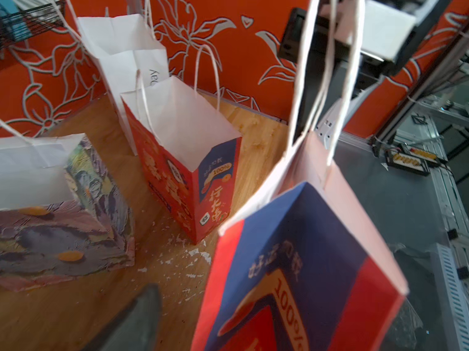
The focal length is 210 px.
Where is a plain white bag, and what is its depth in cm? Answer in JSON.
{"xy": [120, 43], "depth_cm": 57.7}
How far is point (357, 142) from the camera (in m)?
0.806
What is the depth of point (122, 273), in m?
0.441
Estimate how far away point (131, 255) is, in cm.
42.8
